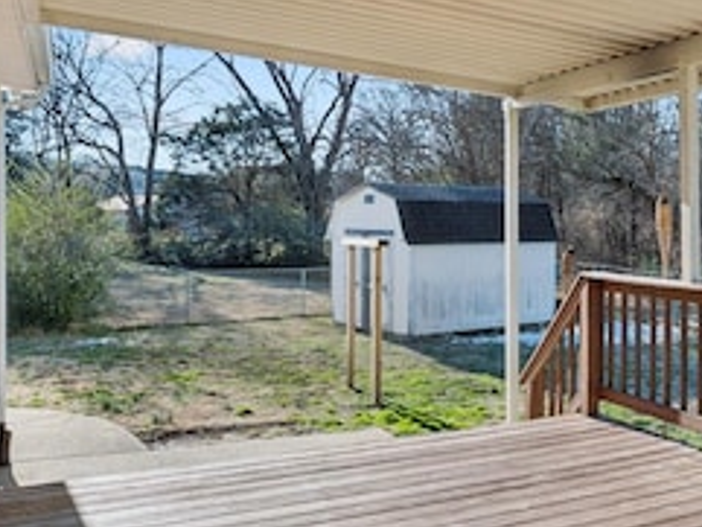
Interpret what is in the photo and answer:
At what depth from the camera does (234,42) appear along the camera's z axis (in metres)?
5.96

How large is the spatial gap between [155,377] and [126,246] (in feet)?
18.0

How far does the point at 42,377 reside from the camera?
1123 cm

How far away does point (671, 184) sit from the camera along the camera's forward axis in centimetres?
1699

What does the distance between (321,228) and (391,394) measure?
12.6 metres

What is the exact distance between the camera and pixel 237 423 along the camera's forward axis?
28.4ft

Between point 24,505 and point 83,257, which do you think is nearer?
point 24,505

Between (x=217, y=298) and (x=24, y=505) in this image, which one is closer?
(x=24, y=505)

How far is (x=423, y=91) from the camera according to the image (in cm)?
2176

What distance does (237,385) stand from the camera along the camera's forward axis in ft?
34.2

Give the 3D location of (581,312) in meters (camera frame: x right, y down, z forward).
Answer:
(1.51, 0.33, 5.45)

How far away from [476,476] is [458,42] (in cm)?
287

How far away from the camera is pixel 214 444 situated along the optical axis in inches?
310

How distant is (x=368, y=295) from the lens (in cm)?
1423

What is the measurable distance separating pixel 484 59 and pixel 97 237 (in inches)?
387

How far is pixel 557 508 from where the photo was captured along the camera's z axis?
372 centimetres

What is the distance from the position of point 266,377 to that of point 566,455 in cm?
676

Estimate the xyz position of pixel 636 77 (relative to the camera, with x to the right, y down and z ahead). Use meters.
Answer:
(1.96, -1.29, 5.61)

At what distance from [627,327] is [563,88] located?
2.27 metres

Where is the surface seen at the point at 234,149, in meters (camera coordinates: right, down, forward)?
(-2.73, -2.93, 23.24)
